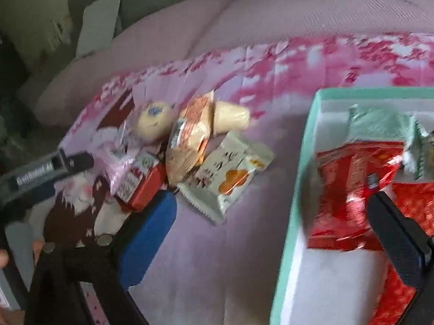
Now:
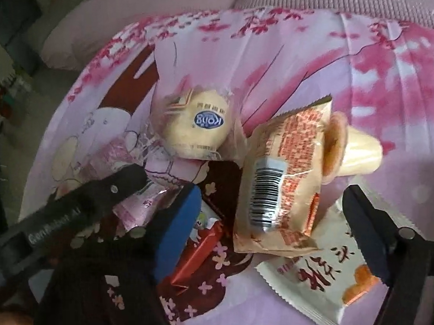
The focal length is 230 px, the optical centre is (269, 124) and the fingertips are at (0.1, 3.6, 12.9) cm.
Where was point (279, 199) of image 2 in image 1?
[180, 134]
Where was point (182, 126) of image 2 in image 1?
[142, 117]
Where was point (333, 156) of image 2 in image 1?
[213, 117]
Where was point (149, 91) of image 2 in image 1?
[129, 114]
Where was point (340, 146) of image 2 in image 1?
[216, 110]
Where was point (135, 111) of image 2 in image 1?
[120, 126]
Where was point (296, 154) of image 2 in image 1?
[192, 115]
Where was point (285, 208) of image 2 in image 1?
[183, 138]
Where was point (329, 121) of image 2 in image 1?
[212, 100]
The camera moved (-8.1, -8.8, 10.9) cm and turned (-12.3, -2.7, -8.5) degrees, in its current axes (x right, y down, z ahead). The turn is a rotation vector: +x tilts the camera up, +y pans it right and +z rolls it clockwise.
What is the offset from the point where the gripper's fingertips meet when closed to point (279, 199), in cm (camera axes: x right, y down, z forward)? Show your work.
Match in image 1: (180, 134)
Lens distortion: small
Without the rotation = (180, 134) rotated by (12.3, 2.7, 8.5) degrees = (194, 72)
Shift in y = 72 − 199 = -127 px
Pixels from centre = 72 − 124 = -52 px
Depth = (focal length × move down − pixels from centre × move ahead) / shift = (230 × (-8.8) − (-52) × 10.9) / (-127) = (-2024 − (-566.8)) / (-127) = -1457.2 / (-127) = 11.5 cm
Right of the camera ≈ 0.5 cm
Down from the camera ≈ 3.9 cm
Offset = (right, down, depth) − fingertips = (0.5, 3.9, 11.5) − (0.1, 3.6, 12.9) = (0.4, 0.3, -1.4) cm
Would the fingertips close on that exact spot? yes
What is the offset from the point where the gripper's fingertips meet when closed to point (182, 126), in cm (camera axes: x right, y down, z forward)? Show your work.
Match in image 1: (142, 117)
Lens distortion: large, but it has little effect on this depth
Without the rotation = (142, 117) rotated by (12.3, 2.7, 8.5) degrees = (157, 49)
Shift in y = 49 − 126 = -77 px
Pixels from centre = 49 − 124 = -75 px
Depth = (focal length × move down − pixels from centre × move ahead) / shift = (230 × (-8.8) − (-75) × 10.9) / (-77) = (-2024 − (-817.5)) / (-77) = -1206.5 / (-77) = 15.7 cm
Right of the camera ≈ -6.2 cm
Down from the camera ≈ 0.1 cm
Offset = (right, down, depth) − fingertips = (-6.2, 0.1, 15.7) − (0.1, 3.6, 12.9) = (-6.3, -3.5, 2.8) cm
Would the fingertips close on that exact spot? no
